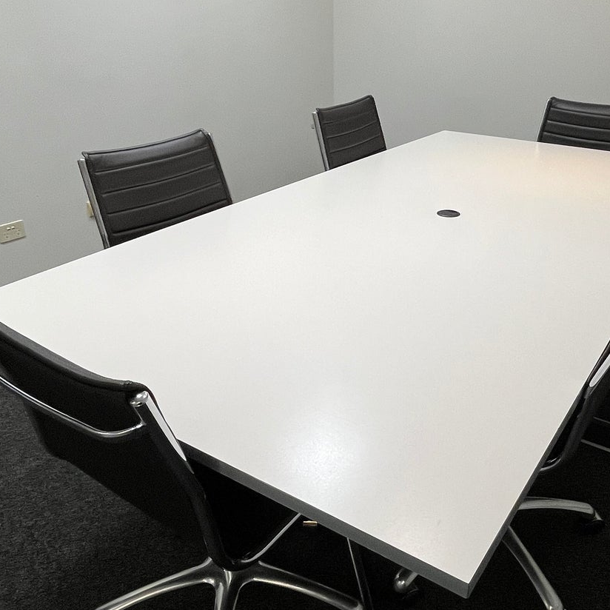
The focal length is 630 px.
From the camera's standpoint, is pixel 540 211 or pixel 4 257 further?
pixel 4 257

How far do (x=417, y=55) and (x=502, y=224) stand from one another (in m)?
2.58

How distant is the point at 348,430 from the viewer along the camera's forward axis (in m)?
0.97

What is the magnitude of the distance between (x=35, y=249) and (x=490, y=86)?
8.87ft

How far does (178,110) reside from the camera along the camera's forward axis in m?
3.49

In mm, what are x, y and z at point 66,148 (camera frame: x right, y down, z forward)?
(-1081, -714, 3045)

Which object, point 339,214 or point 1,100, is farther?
point 1,100

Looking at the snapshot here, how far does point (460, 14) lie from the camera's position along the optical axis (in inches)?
147

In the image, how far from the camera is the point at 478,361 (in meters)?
1.13

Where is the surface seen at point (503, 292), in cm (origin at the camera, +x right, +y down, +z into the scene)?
(45, -3, 139)

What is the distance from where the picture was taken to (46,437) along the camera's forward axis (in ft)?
4.17

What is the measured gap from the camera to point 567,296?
1.36 meters

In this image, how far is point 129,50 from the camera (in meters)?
3.17

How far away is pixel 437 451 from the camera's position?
0.91 meters

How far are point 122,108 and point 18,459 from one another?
73.0 inches

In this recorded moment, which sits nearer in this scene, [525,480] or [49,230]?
[525,480]

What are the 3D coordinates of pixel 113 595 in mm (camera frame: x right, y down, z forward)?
(-469, 723, 1591)

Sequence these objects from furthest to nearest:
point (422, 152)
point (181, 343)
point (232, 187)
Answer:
point (232, 187)
point (422, 152)
point (181, 343)

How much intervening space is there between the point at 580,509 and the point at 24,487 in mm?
1615

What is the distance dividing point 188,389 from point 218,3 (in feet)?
9.86

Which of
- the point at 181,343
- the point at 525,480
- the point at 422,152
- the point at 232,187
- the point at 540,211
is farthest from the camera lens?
the point at 232,187

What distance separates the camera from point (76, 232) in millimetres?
3191

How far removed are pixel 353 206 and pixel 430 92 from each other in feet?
7.84
